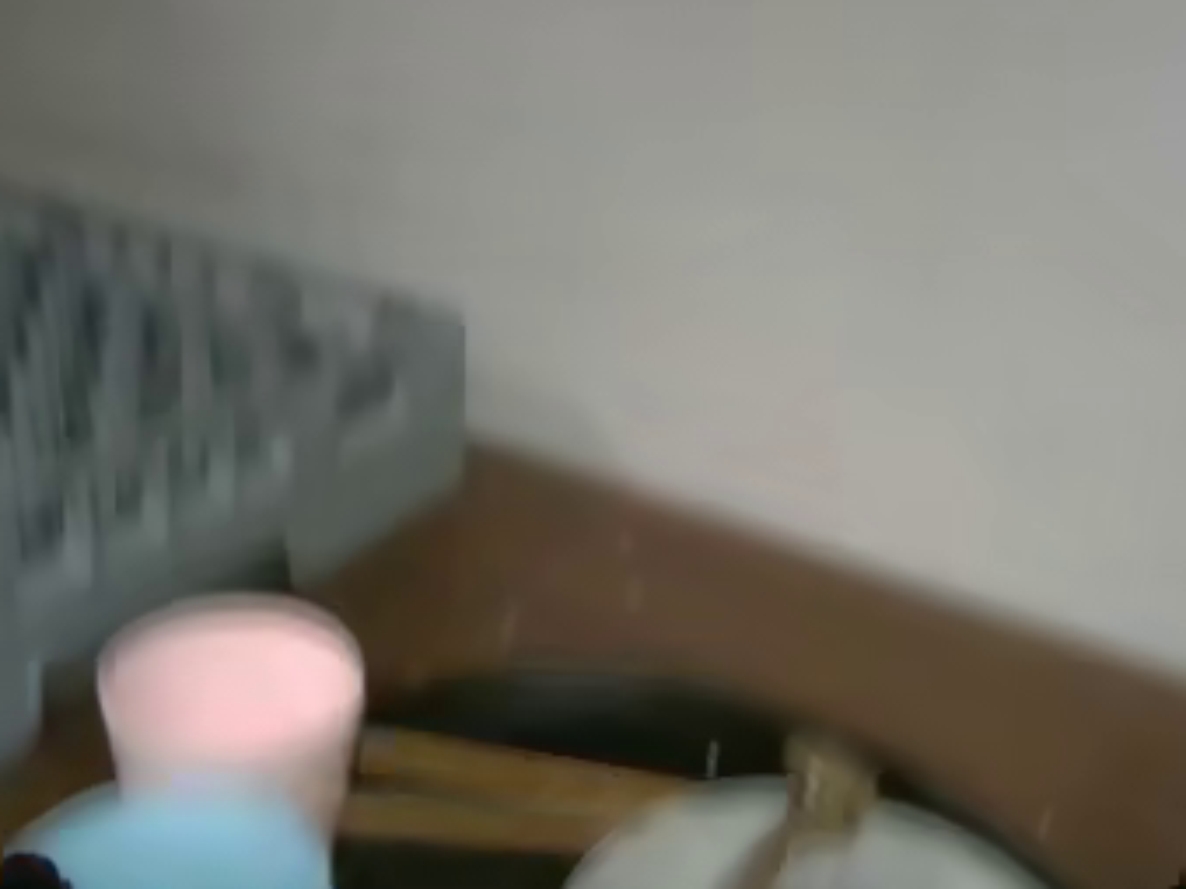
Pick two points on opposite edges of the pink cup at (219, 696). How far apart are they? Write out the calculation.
Physical span ≈ 7.9 cm
Edge pixels: (98, 671), (355, 724)
Apparent span = √((355 − 98)² + (724 − 671)²) = 262 px
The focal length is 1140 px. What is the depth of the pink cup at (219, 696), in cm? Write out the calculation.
Distance = focal length × physical span / apparent span = 1140 × 7.9 / 262 = 34.4 cm
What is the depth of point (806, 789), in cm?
42.0
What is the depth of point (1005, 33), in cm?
55.7
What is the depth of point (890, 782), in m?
0.475
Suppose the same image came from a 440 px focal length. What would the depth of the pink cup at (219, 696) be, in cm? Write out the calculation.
Distance = focal length × physical span / apparent span = 440 × 7.9 / 262 = 13.3 cm
